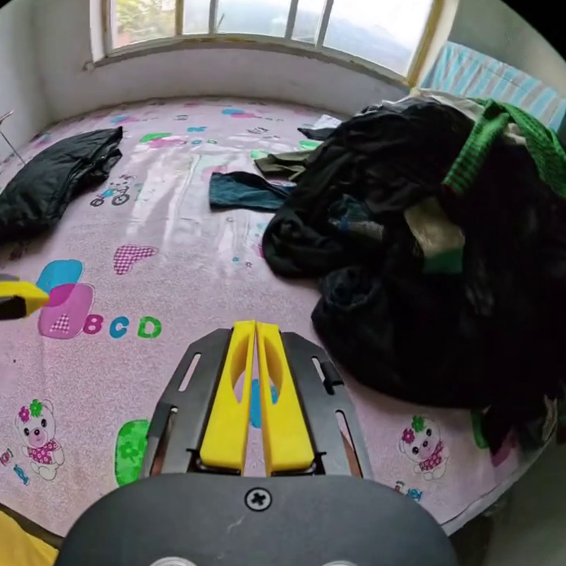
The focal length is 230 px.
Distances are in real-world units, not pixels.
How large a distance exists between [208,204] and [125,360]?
0.453 metres

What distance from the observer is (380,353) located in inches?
14.55

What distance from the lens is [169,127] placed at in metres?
0.957

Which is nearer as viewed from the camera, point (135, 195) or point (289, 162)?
point (135, 195)

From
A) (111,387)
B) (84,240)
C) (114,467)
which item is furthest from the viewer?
(84,240)

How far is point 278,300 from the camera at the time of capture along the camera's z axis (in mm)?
455

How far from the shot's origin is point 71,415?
0.227 m

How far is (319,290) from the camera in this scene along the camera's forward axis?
0.493 metres

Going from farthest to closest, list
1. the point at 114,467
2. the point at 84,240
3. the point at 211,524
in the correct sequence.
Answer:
1. the point at 84,240
2. the point at 114,467
3. the point at 211,524

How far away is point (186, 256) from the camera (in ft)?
1.544

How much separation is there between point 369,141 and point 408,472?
703 millimetres

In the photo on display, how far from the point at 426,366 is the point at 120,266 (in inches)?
26.02

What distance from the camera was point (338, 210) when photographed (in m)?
0.504

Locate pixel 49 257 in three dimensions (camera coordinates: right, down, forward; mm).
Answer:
(-588, -99, 389)

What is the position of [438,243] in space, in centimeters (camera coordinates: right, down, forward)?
(28.6, -8.2, 37.5)

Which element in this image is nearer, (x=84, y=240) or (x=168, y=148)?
(x=84, y=240)

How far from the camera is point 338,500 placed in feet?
0.122

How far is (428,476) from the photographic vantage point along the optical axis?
0.308m

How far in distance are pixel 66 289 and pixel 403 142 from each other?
777 mm

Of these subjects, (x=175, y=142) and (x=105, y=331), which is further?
(x=175, y=142)

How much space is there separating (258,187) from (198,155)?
1.080 feet

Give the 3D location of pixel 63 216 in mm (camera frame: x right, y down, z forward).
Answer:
(-647, -243, 480)

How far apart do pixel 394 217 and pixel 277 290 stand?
0.889 feet
